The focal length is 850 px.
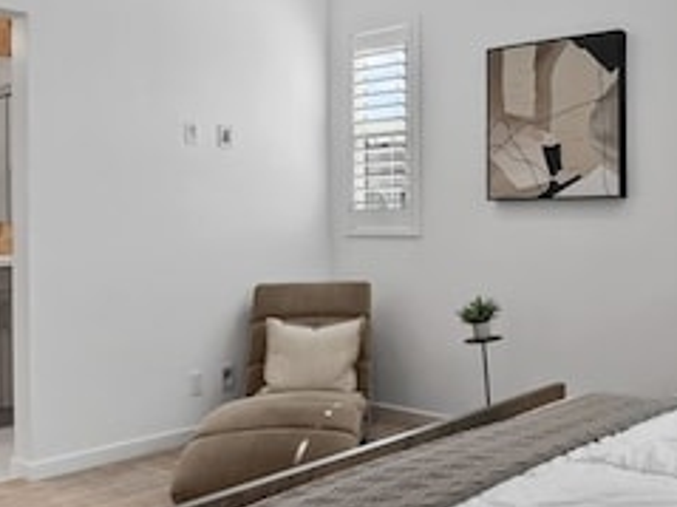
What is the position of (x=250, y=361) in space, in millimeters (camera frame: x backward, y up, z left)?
(-4764, -570, 426)

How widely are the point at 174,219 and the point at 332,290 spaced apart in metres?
0.90

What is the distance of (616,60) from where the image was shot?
12.5ft

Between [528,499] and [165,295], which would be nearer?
[528,499]

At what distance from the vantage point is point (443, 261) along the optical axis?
4698mm

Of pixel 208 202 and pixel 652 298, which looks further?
pixel 208 202

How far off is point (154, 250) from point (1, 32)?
7.36 ft

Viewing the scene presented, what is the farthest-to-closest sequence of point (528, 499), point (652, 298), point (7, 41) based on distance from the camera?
point (7, 41)
point (652, 298)
point (528, 499)

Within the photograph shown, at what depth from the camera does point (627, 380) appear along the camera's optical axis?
12.6 ft

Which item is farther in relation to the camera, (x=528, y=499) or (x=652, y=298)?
(x=652, y=298)

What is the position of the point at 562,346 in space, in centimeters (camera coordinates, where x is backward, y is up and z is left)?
(-411, -47, -112)

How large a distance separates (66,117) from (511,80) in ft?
6.98

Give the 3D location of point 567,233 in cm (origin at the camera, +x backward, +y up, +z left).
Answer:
(-408, 10, -114)

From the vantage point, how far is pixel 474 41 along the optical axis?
14.7 feet

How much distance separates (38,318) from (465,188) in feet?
6.99

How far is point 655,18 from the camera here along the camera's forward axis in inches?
145

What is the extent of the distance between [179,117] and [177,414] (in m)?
1.57

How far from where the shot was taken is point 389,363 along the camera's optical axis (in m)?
5.03

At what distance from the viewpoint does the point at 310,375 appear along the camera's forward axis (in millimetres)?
4443

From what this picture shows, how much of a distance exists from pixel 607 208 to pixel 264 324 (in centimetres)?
196

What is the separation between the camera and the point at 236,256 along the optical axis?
5.05 m

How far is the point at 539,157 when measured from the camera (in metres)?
4.14

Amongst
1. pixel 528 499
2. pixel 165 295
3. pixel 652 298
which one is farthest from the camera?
pixel 165 295
